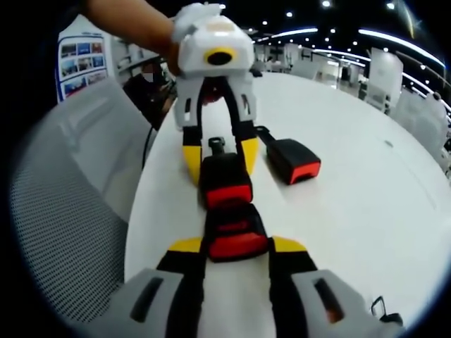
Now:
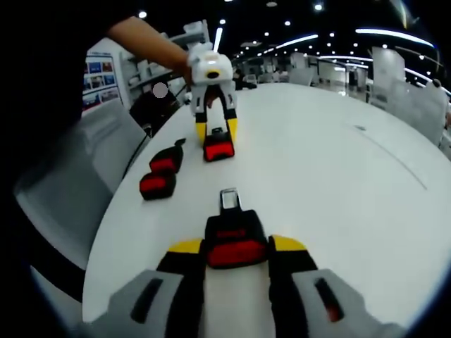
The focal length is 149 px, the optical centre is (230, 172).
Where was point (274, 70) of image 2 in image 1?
[267, 59]
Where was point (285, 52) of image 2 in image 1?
[279, 42]
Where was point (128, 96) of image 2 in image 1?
[117, 80]
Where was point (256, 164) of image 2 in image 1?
[341, 188]
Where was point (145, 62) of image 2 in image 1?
[134, 44]
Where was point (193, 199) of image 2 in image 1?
hidden
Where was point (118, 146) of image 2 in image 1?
[115, 144]
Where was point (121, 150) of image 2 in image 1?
[120, 150]
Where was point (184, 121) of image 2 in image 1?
hidden
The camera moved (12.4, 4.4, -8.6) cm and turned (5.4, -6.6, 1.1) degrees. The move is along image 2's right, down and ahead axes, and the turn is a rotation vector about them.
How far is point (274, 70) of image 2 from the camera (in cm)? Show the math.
In image 1: (267, 59)
Lens distortion: too large to triangulate
Depth ≈ 459.5 cm
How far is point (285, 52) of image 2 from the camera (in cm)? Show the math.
In image 1: (279, 42)
Lens distortion: too large to triangulate
Depth ≈ 426.0 cm
